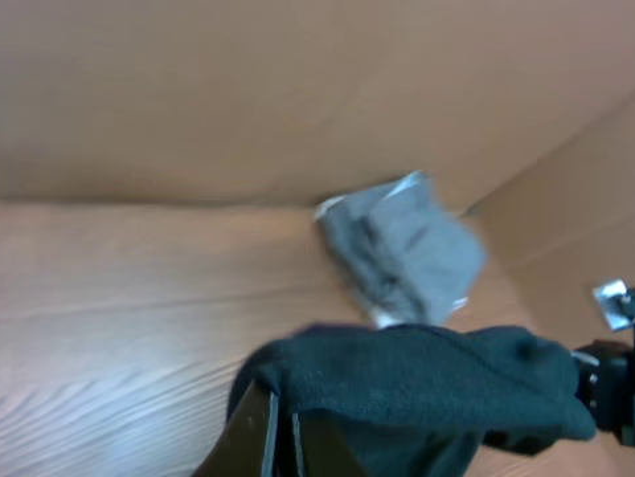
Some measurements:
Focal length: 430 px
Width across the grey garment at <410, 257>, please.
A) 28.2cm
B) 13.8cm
A
